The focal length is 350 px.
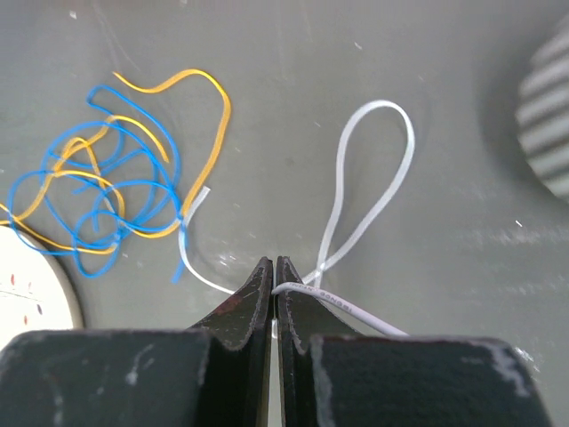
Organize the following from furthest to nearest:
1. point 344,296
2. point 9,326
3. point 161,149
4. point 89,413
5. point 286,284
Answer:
point 9,326 > point 161,149 > point 344,296 > point 286,284 > point 89,413

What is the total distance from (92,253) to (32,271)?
0.209ft

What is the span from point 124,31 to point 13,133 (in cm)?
15.2

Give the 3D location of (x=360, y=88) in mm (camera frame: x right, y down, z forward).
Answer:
(46, -78, 211)

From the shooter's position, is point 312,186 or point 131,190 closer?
point 312,186

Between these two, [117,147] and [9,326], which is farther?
[9,326]

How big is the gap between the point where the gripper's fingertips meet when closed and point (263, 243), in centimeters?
8.6

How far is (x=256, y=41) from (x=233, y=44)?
0.70 inches

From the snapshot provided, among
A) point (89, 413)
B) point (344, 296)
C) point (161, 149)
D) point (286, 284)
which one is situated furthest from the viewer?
point (161, 149)

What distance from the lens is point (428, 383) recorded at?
31 mm

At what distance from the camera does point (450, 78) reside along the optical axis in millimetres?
194

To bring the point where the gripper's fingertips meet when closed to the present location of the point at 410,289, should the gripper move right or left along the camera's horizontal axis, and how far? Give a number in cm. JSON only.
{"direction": "right", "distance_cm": 7.7}

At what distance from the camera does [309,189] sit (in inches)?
8.77

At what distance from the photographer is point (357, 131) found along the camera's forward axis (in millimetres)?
212

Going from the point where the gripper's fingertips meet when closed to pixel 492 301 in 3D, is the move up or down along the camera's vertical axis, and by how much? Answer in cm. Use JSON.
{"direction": "down", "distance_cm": 2.6}

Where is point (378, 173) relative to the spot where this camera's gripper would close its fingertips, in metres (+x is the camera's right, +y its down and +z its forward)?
(0.060, -0.046, 0.059)

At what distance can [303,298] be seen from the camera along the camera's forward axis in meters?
0.097

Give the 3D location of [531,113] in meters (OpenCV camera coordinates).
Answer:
(0.102, -0.043, 0.142)

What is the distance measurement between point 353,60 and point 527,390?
21.4 cm

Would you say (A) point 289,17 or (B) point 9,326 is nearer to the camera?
(A) point 289,17

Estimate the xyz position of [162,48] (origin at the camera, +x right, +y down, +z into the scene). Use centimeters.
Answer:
(-9.3, -12.8, 26.3)

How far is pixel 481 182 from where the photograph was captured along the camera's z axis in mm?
189

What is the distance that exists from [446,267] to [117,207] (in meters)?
0.243

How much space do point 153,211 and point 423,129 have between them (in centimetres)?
19.8

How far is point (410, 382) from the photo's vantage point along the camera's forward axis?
0.101 feet

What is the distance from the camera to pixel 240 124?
24.0 cm

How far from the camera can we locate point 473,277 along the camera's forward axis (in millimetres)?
190
